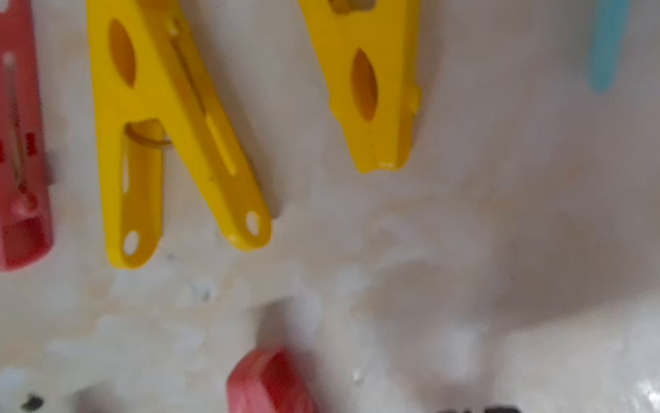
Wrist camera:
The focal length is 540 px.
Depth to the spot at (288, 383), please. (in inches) 5.0 in
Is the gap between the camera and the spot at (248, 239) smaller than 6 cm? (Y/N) N
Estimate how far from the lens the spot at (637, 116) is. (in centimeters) 9.2 cm
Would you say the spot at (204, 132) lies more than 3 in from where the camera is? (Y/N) Y
